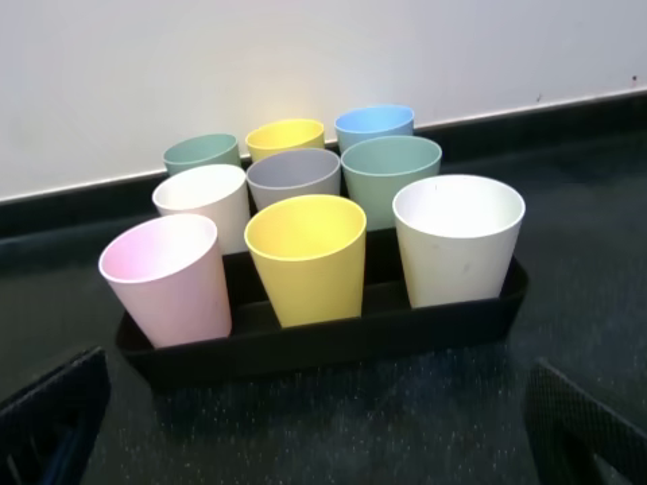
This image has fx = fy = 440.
Compute the depth of pixel (109, 418) in camera coordinates.
Depth: 10.9in.
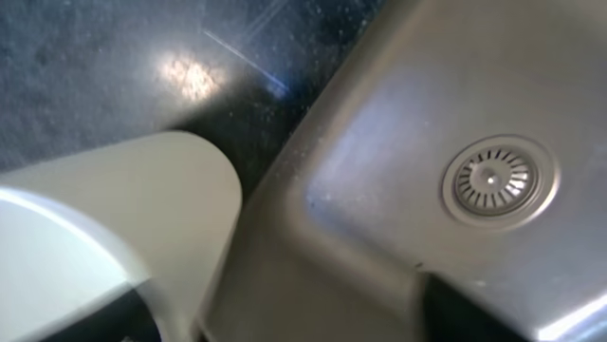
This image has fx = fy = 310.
Compute the depth of pixel (498, 238) in camera coordinates.
Depth: 5.7in.
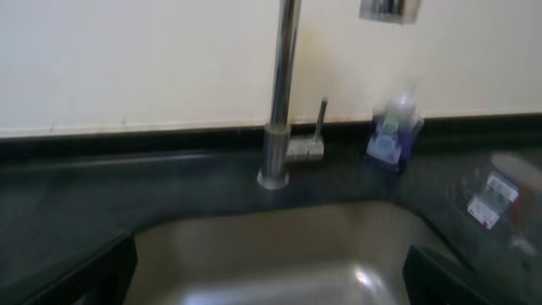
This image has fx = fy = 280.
Compute the depth of pixel (365, 30) in camera coordinates.
Depth: 17.3in.
